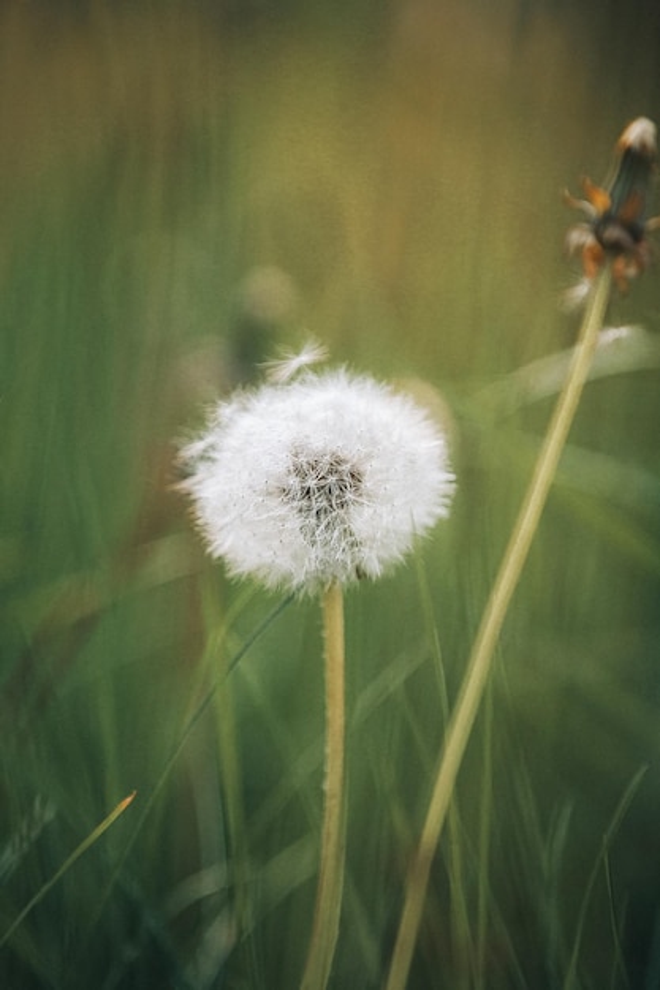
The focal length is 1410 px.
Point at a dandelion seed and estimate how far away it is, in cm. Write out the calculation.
Position in the image: (318, 479)
Endpoints: (192, 495), (448, 464)
Span in the image = √((448 − 192)² + (495 − 464)²) = 258 px
Actual span ≈ 4.1 cm
Depth = focal length × actual span ÷ span in the image = 1410 × 4.1 ÷ 258 = 22.4 cm
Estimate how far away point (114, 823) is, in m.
0.25
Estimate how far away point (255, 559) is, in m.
0.22
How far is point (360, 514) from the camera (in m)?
0.22
